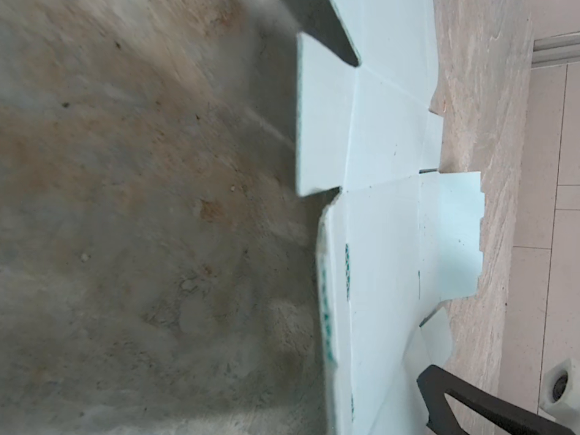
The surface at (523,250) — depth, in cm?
60.9
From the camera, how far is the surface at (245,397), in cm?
15.6
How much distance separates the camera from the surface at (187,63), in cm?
13.2
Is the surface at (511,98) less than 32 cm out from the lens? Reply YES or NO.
NO.
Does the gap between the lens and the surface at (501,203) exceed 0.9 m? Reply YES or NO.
NO.
